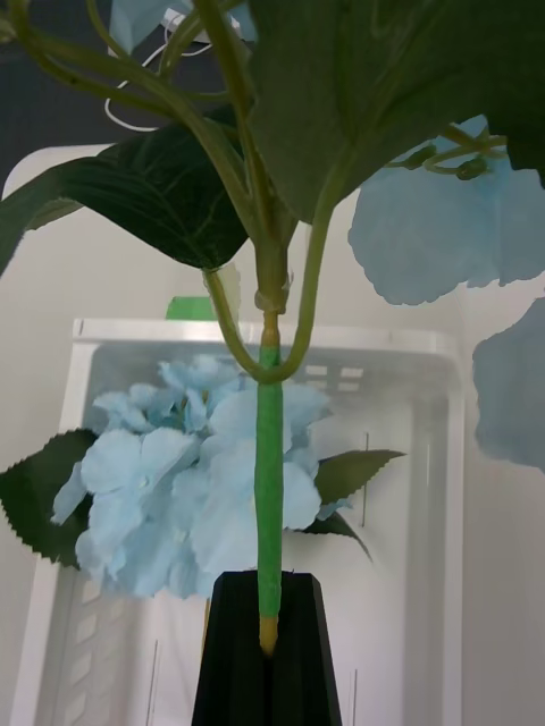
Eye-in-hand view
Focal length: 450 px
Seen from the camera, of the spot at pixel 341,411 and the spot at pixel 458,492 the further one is the spot at pixel 341,411.
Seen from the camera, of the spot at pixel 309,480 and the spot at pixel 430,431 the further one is the spot at pixel 430,431.
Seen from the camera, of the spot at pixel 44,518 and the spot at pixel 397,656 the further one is the spot at pixel 397,656.
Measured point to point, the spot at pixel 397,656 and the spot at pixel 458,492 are 13 centimeters apart.
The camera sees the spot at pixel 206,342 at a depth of 28 centimeters.
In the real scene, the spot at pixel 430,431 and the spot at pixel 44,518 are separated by 28 centimeters, point to point.
